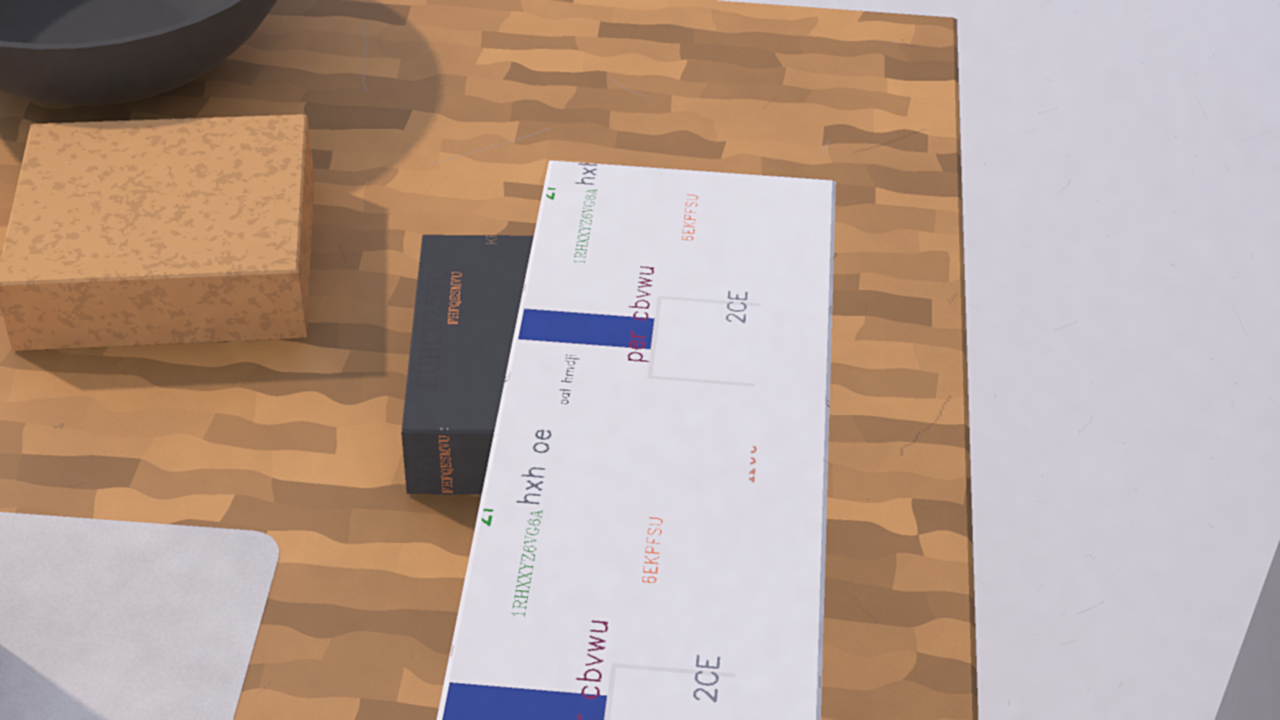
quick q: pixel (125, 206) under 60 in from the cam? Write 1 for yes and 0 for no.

1

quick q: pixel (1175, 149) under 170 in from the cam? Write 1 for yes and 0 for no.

1

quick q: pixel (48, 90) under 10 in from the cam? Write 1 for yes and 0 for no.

0

